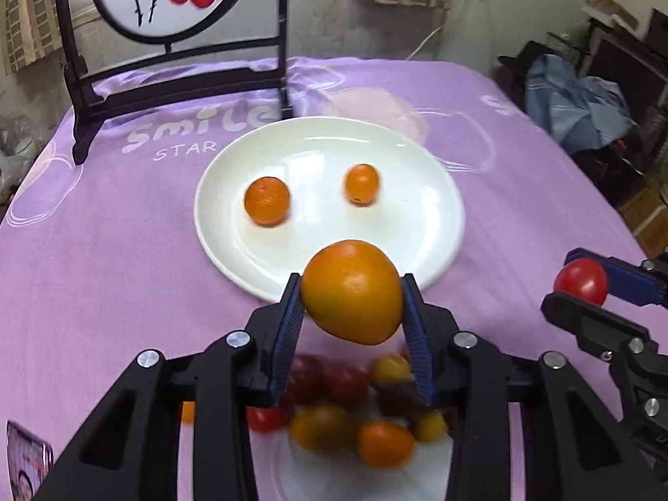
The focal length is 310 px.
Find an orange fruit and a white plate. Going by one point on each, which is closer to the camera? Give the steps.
Orange fruit: at (353, 293), depth ≈ 9.9 cm
White plate: at (420, 189), depth ≈ 33.3 cm
Compare the depths: 9.9 < 33.3
Answer: orange fruit
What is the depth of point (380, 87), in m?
0.484
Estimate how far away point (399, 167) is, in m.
0.353
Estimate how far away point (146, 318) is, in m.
0.204
